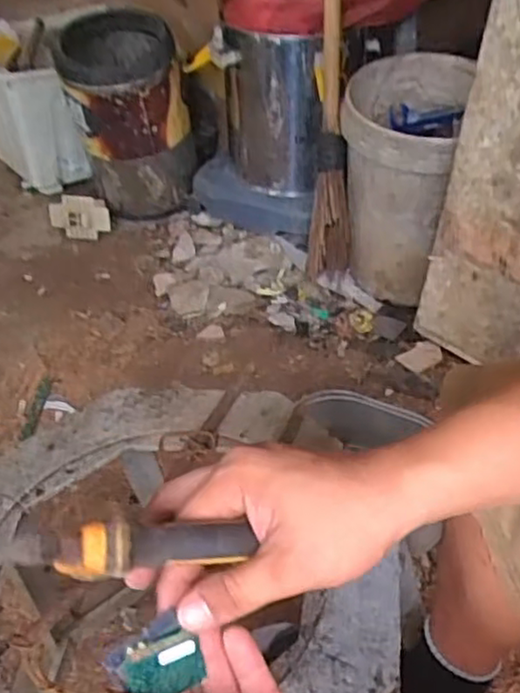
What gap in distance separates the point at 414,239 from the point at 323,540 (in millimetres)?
1060

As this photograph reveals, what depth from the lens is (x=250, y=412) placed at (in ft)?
2.122

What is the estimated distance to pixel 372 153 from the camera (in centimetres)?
119.9

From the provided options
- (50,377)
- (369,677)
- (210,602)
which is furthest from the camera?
(50,377)

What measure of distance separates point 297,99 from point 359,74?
130 mm

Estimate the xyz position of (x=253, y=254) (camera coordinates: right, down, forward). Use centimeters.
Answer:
(-1.1, -19.7, 150.8)

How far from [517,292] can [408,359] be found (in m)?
0.233

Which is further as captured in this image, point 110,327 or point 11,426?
point 110,327

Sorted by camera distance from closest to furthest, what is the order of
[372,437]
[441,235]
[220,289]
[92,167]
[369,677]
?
[369,677]
[372,437]
[441,235]
[220,289]
[92,167]

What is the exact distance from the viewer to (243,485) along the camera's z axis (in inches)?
11.93

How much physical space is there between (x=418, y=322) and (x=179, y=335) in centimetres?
45.5

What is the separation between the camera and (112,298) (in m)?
1.445

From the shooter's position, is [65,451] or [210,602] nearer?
[210,602]

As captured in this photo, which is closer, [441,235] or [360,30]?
[441,235]

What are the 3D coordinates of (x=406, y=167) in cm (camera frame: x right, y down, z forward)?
(24.9, -29.9, 116.4)

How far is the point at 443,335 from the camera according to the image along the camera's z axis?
3.826ft

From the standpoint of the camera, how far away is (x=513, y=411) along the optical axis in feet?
0.994

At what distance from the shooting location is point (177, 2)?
176.3 centimetres

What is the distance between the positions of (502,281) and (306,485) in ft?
2.788

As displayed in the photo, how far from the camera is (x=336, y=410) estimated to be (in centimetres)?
96.1

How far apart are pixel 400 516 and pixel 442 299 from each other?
2.989 feet

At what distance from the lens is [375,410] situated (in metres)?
0.941

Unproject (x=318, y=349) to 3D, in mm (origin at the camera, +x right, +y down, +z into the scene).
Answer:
(113, 7, 1290)
